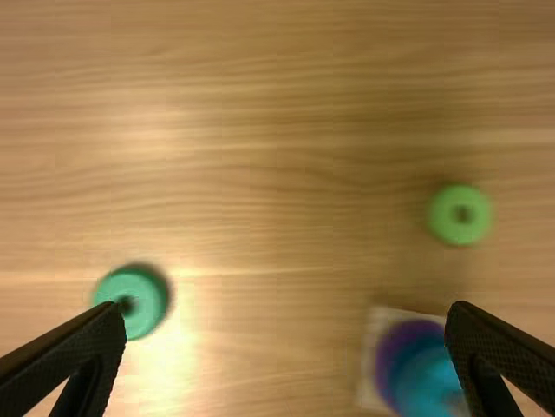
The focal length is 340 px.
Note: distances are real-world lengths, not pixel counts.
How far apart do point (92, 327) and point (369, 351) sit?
0.856ft

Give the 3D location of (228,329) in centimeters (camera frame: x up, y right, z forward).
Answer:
(-10.4, -4.4, 28.7)

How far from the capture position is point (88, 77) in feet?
0.938

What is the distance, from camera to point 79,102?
285 mm

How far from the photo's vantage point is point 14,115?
0.921 feet

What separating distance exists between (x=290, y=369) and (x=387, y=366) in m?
0.083

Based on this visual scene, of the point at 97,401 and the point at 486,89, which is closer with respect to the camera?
the point at 97,401

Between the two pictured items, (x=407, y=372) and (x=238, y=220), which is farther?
(x=238, y=220)

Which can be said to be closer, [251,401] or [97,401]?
[97,401]

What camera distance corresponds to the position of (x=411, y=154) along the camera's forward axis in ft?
0.993

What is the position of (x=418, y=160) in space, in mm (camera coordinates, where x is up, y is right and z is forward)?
(42, 123, 303)

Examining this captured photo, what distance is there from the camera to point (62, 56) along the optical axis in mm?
285

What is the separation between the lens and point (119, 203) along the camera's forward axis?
28.4 cm

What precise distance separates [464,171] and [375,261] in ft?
0.379

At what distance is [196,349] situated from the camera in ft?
0.934

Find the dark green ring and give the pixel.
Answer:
(150, 306)

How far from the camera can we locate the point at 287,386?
11.35 inches

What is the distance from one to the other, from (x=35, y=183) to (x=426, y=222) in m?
0.336
